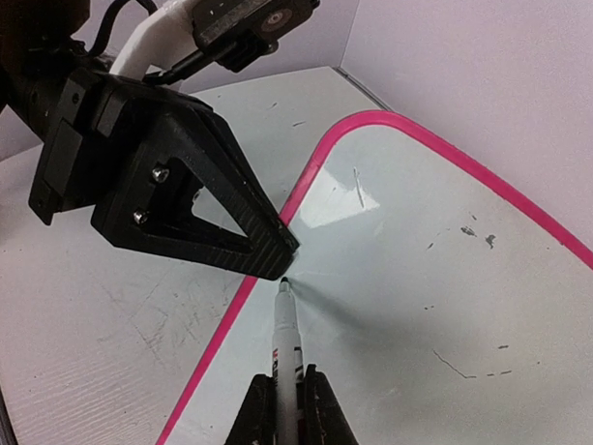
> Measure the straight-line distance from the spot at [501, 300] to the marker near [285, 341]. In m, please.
around 0.083 meters
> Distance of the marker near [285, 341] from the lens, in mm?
around 103 millimeters
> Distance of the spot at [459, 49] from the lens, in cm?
around 47.4 centimeters
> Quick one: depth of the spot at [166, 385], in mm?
around 274 millimeters
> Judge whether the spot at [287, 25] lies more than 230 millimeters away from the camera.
no
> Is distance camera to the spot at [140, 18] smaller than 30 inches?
yes
